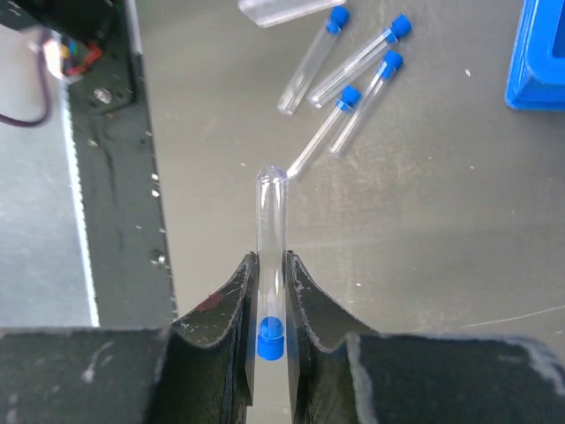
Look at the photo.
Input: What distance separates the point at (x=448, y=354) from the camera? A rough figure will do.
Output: 3 cm
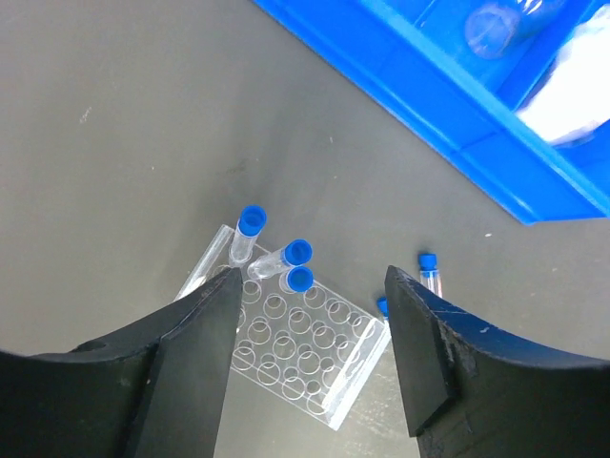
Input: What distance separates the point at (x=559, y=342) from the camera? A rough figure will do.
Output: 30 cm
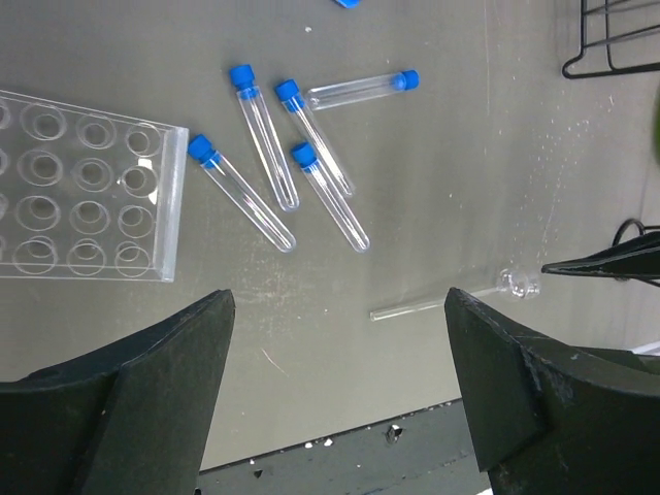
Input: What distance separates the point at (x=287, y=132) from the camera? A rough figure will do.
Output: 25 cm
